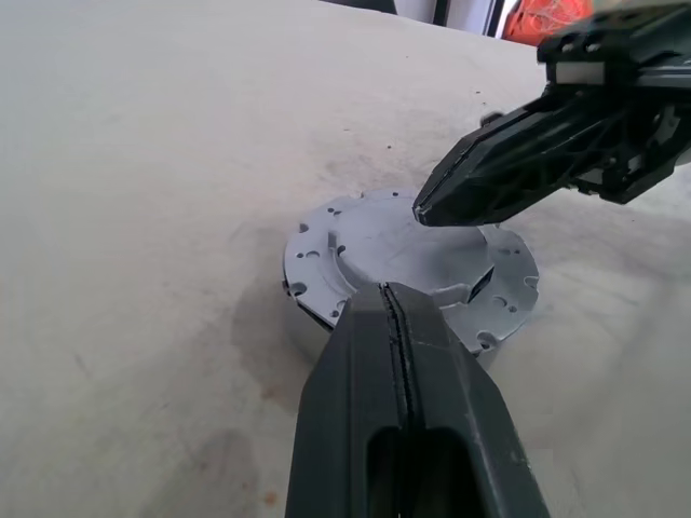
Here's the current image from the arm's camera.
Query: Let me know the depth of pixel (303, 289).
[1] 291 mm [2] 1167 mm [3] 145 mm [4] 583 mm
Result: [3]
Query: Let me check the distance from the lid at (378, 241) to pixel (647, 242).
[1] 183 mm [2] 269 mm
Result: [1]
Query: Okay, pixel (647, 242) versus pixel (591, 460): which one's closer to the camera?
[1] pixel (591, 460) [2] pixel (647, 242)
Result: [1]
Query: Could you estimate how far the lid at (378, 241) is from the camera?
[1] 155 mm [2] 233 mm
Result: [1]
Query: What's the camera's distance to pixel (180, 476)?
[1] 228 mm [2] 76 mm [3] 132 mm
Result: [3]
